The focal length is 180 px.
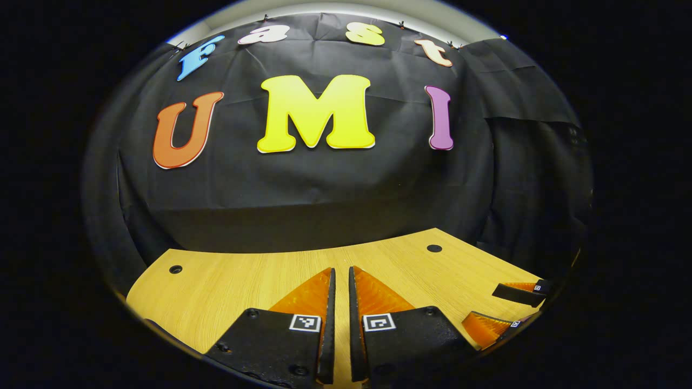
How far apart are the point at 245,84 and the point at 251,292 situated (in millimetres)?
686

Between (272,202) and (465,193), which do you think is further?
(465,193)

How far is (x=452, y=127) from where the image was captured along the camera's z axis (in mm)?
577

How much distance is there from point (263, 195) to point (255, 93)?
37.5 cm

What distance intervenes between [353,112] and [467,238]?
893 millimetres

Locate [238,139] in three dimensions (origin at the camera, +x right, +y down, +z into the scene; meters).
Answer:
(-0.312, -0.192, 0.405)

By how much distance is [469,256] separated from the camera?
1.315ft

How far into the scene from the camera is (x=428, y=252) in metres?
0.472

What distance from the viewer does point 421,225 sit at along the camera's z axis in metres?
0.630

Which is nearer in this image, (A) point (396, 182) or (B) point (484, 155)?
(A) point (396, 182)

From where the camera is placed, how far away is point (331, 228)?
1.726 ft

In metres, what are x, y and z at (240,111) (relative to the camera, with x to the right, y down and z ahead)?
(-0.320, -0.300, 0.387)

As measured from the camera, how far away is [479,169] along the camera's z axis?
666 mm

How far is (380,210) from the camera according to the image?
55.6cm

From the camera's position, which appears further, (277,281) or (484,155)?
(484,155)

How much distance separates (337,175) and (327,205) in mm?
105

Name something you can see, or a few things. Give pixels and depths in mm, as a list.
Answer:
- wooden tabletop [227, 286]: 293 mm

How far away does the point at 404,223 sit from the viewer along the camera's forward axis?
600mm
